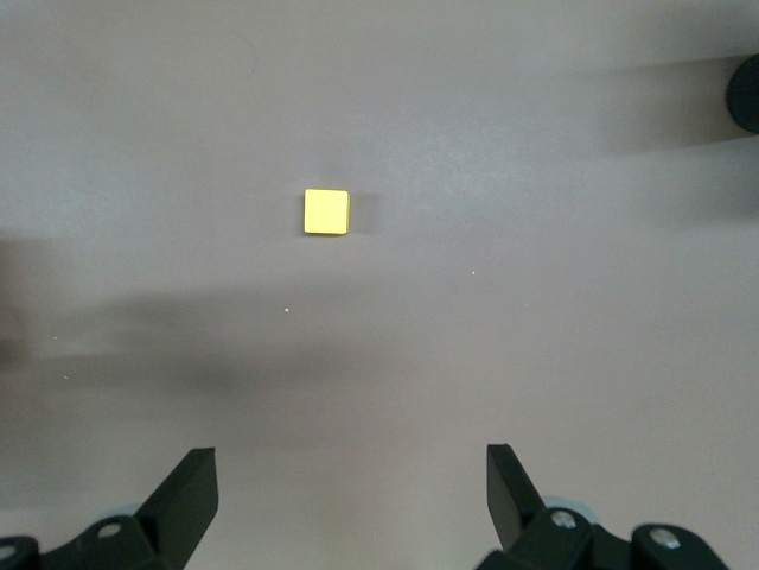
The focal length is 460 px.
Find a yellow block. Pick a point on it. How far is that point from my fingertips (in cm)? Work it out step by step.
Where the fingertips would meet: at (352, 454), depth ≈ 16.4 cm
Yellow block: at (327, 207), depth ≈ 52.6 cm
Forward = object depth - fingertip depth = 52.6 - 16.4 = 36.2 cm
Right of the fingertips ≈ -5.2 cm
Down from the fingertips ≈ -15.1 cm
Straight-line distance = √(forward² + right² + down²) = √(36.2² + (-5.2)² + (-15.1)²) = 39.6 cm
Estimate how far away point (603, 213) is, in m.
0.580
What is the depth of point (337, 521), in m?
0.642
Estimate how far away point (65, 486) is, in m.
0.639
